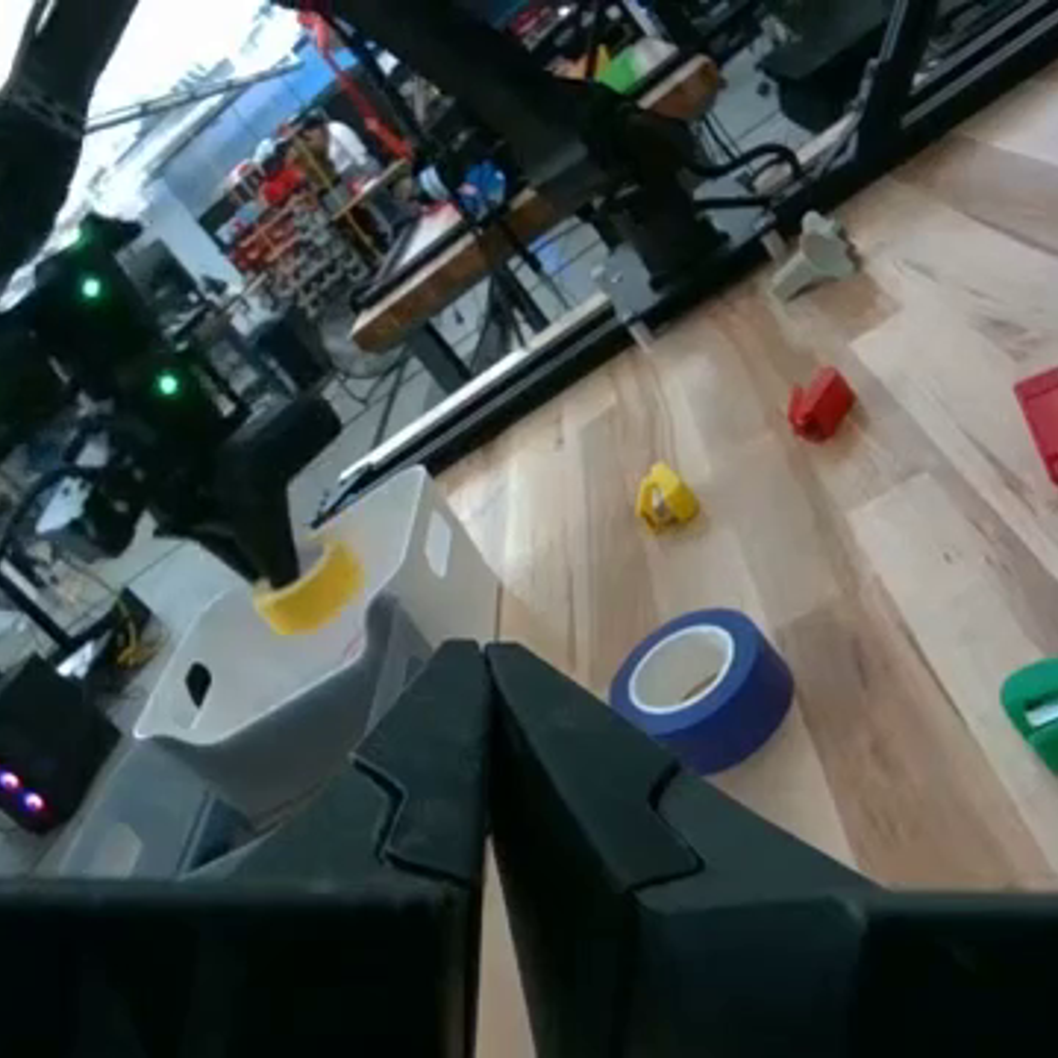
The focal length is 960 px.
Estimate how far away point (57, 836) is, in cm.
366.2
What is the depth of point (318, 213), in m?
4.76
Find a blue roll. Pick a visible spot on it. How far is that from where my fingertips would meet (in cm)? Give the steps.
Where the fingertips would meet: at (483, 704), depth ≈ 11.0 cm
Blue roll: at (703, 677), depth ≈ 34.7 cm
Forward = object depth - fingertip depth = 34.7 - 11.0 = 23.7 cm
Right of the fingertips ≈ 10.3 cm
Down from the fingertips ≈ 3.2 cm
Distance = √(forward² + right² + down²) = √(23.7² + 10.3² + 3.2²) = 26.0 cm
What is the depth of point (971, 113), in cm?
65.3
